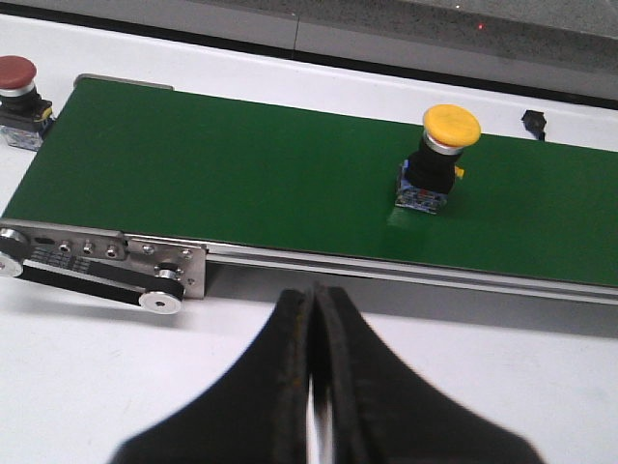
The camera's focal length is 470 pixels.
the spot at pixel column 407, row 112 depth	54.8 cm
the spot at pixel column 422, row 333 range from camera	37.0 cm
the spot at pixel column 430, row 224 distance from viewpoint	34.7 cm
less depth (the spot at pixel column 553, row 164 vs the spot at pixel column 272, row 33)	the spot at pixel column 553, row 164
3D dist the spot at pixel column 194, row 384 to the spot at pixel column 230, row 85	33.0 cm
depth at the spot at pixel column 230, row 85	52.8 cm
